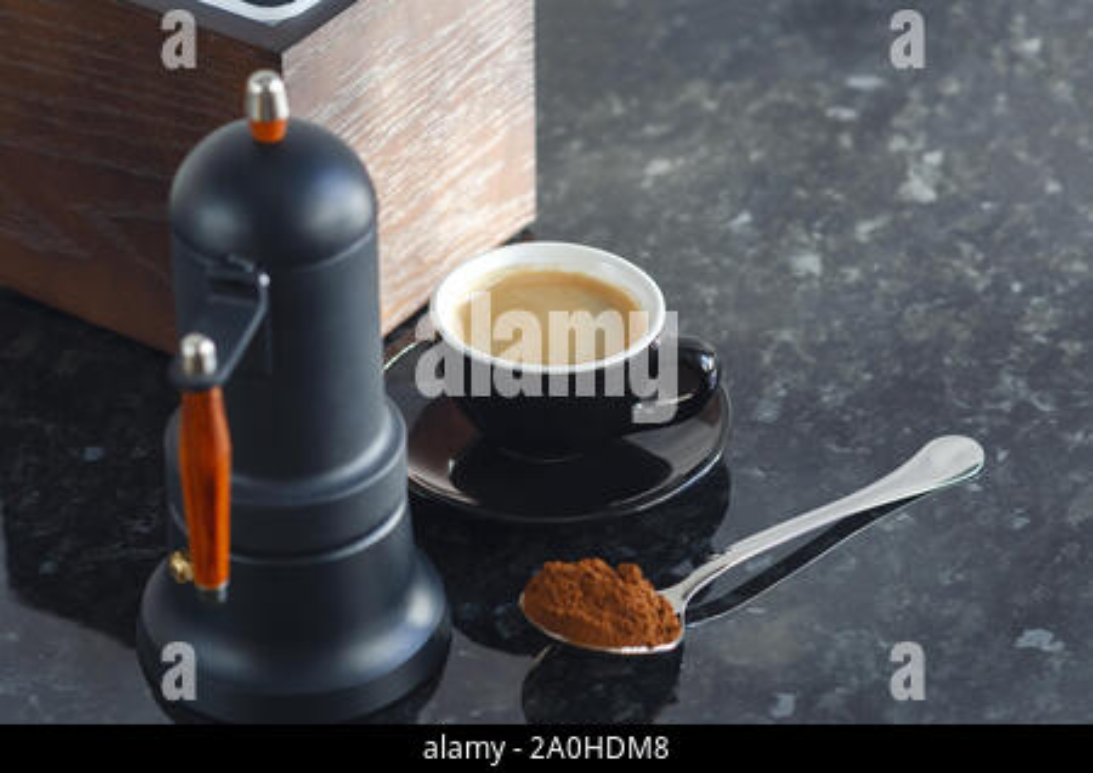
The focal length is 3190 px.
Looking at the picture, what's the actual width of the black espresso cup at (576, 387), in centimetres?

6.2

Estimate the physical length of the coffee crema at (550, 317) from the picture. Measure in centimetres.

5.9

